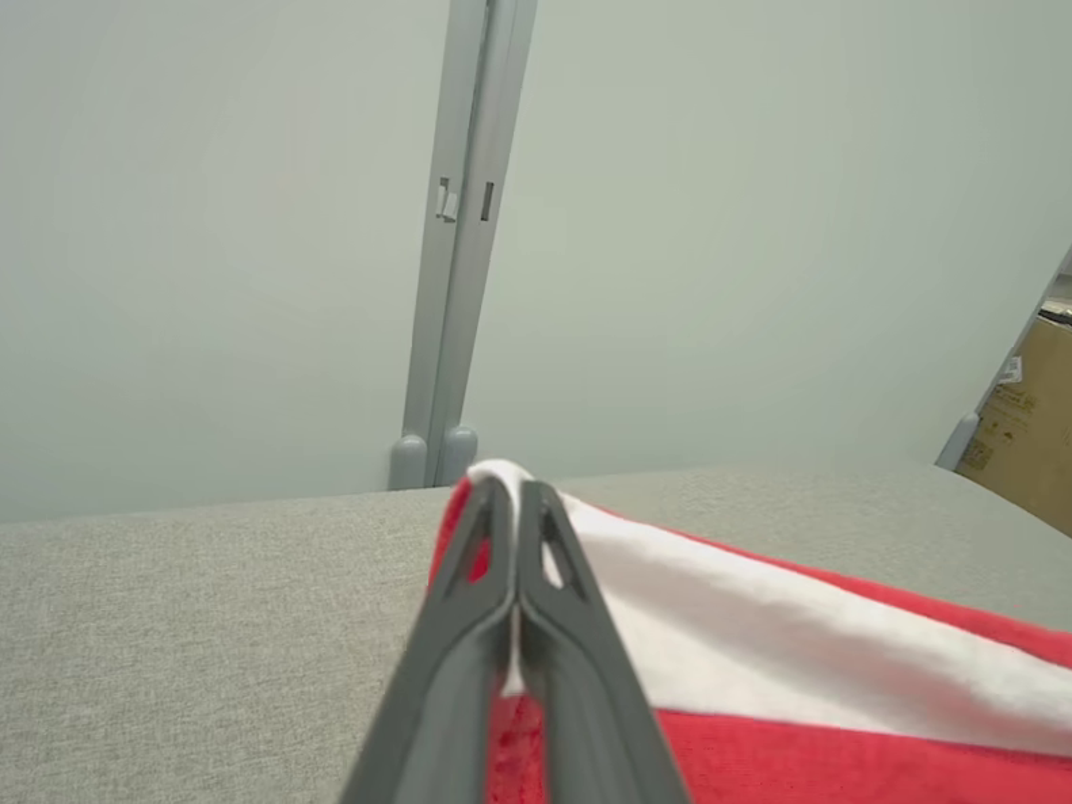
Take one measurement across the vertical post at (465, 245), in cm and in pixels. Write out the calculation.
Actual span ≈ 6.7 cm
Opposite edges: (422, 239), (492, 249)
Apparent span = √((492 - 422)² + (249 - 239)²) = 71 px
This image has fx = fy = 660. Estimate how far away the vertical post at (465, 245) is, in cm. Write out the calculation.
Distance from the camera = focal length · actual span / apparent span = 660 · 6.7 / 71 = 62.3 cm
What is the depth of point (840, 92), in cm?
69.6
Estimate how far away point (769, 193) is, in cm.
72.6
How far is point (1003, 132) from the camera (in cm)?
80.1
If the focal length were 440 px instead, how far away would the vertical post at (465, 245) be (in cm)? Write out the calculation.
Distance from the camera = focal length · actual span / apparent span = 440 · 6.7 / 71 = 41.5 cm
